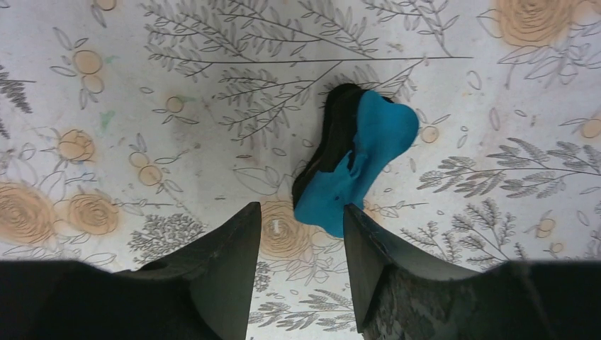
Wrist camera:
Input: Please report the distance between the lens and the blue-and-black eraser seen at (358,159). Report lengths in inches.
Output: 6.4 inches.
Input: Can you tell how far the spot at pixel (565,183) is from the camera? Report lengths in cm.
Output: 17.6 centimeters.
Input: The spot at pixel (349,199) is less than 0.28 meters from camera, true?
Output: Yes.
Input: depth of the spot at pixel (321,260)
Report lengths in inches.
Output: 7.4 inches.
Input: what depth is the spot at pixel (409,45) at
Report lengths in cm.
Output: 14.7 centimeters.
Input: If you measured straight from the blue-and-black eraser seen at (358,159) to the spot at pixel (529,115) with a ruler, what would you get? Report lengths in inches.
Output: 3.7 inches.
